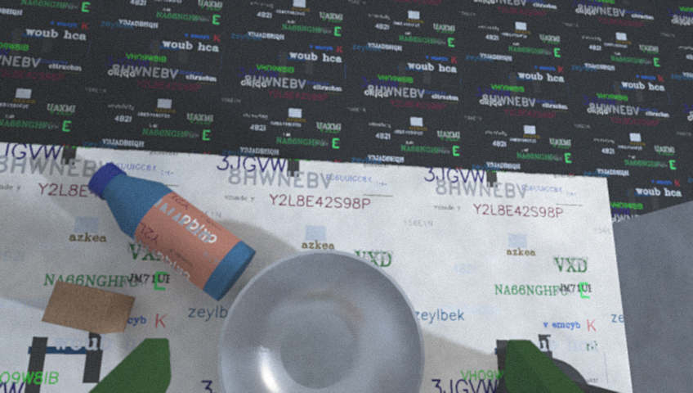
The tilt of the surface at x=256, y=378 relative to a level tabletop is 46°.
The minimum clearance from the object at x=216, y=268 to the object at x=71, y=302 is 1.5 inches.
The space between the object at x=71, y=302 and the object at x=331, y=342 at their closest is 3.2 inches.
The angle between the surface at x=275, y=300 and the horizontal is 46°.
